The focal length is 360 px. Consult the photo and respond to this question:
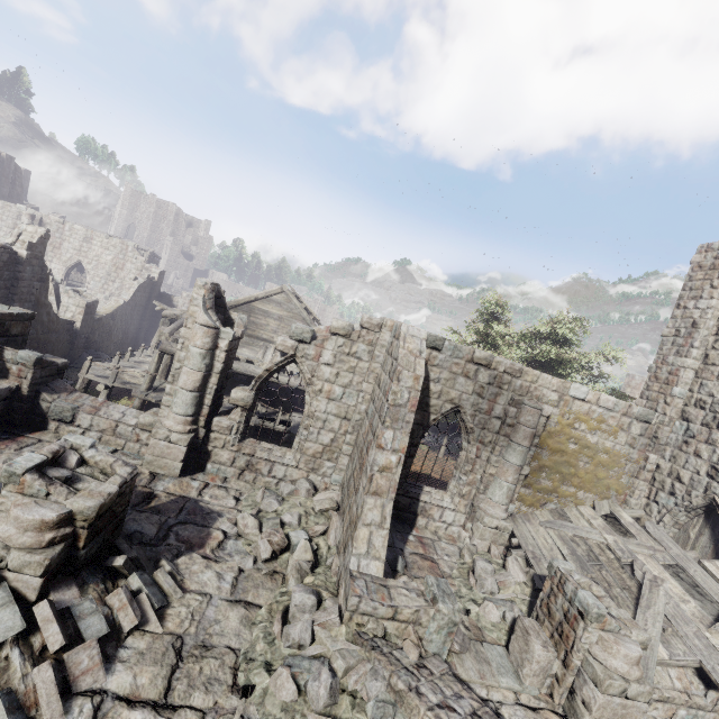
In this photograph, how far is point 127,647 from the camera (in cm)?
536

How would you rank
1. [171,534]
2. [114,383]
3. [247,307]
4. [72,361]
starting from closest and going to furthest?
[171,534] < [114,383] < [247,307] < [72,361]

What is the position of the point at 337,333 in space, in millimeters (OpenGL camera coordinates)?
(-646, 779, -10602)

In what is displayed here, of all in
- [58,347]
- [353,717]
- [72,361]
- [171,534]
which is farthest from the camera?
[72,361]

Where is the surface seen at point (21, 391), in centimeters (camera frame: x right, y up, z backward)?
(-918, -87, -977)

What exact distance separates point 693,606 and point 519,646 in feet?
16.5

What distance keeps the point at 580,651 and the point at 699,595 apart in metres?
4.97

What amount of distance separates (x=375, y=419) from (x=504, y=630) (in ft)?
18.1

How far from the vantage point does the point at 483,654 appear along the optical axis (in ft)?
23.9

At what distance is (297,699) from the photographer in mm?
5277

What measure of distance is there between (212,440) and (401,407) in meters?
5.99

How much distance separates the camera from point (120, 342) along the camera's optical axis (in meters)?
29.4

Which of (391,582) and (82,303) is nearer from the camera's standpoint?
(391,582)

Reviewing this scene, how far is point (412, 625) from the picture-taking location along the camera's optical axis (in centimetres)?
650

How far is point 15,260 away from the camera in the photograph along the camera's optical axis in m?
16.6

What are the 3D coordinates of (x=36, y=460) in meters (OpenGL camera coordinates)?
(-4.95, -1.54, -5.51)

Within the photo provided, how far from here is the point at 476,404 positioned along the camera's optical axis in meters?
11.4

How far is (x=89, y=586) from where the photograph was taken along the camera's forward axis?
18.3 feet

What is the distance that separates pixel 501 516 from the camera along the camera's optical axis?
11211 millimetres

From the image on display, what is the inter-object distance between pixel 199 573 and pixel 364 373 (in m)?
6.32

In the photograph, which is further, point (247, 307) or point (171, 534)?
point (247, 307)

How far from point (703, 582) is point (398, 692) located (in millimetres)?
9158

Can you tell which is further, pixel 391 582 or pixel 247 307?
pixel 247 307
